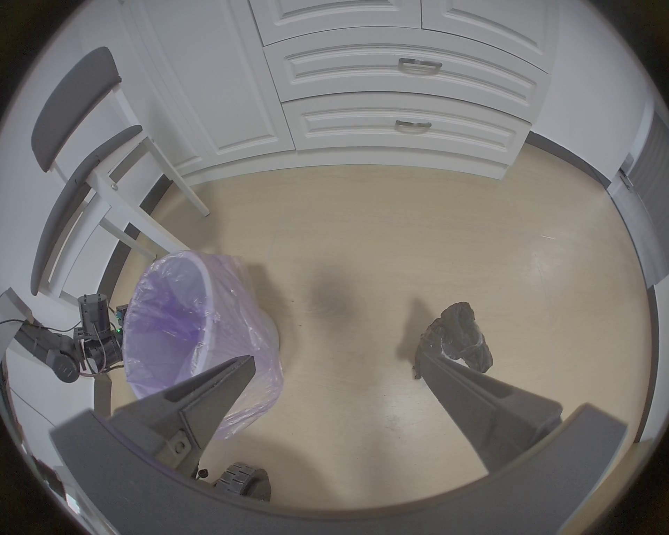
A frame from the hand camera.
1. What depth would a depth sensor at the camera report for the point at x=266, y=142?
[A] 240.1 centimetres
[B] 115.7 centimetres
[C] 55.8 centimetres
[C]
2. I'm checking: the point at x=292, y=207 further than 100 centimetres from the camera?
[A] Yes
[B] No
[B]
3. Find the depth of the point at x=182, y=195.
[A] 76.7 centimetres
[B] 36.2 centimetres
[C] 8.1 centimetres
[D] 17.1 centimetres
[A]
